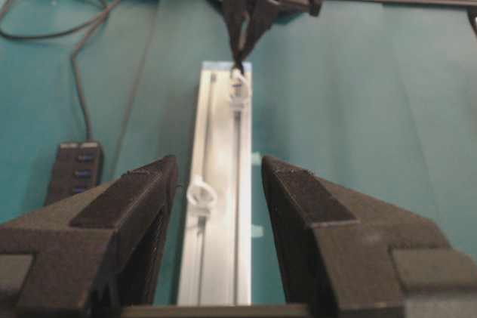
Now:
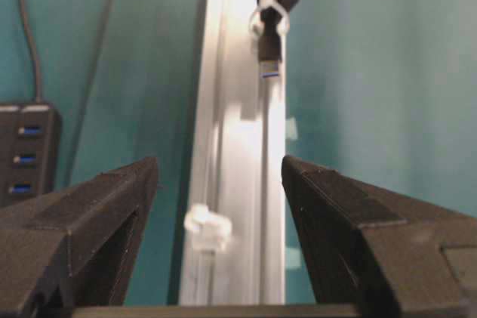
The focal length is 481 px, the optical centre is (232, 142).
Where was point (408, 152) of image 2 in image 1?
[334, 170]
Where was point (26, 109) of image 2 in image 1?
[83, 146]
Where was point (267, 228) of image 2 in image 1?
[240, 210]
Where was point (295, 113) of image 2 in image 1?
[259, 149]
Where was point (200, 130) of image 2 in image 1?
[196, 156]
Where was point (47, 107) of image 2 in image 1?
[97, 144]
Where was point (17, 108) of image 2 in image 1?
[77, 145]
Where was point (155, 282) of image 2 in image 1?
[166, 246]
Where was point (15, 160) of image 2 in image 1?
[76, 173]
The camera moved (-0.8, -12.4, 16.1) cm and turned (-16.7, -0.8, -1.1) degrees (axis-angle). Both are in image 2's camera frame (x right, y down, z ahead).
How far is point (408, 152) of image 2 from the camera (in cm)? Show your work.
In image 1: (334, 170)
Lens distortion: small
Corrected for the turn = (334, 170) rotated by (16.7, 0.8, 1.1) degrees = (345, 30)
Shift in y = 30 − 152 = -122 px
Pixels from centre = 30 − 142 = -112 px
Depth = (focal length × move down − pixels from centre × move ahead) ÷ shift = (481 × (-12.4) − (-112) × 16.1) ÷ (-122) = (-5964.4 − (-1803.2)) ÷ (-122) = -4161.2 ÷ (-122) = 34.1 cm
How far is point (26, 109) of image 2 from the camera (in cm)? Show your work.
In image 1: (83, 146)
Lens distortion: small
Corrected for the turn = (83, 146) rotated by (16.7, 0.8, 1.1) degrees = (86, -1)
Shift in y = -1 − 109 = -110 px
Pixels from centre = -1 − 142 = -143 px
Depth = (focal length × move down − pixels from centre × move ahead) ÷ shift = (481 × (-12.4) − (-143) × 16.1) ÷ (-110) = (-5964.4 − (-2302.3)) ÷ (-110) = -3662.1 ÷ (-110) = 33.3 cm
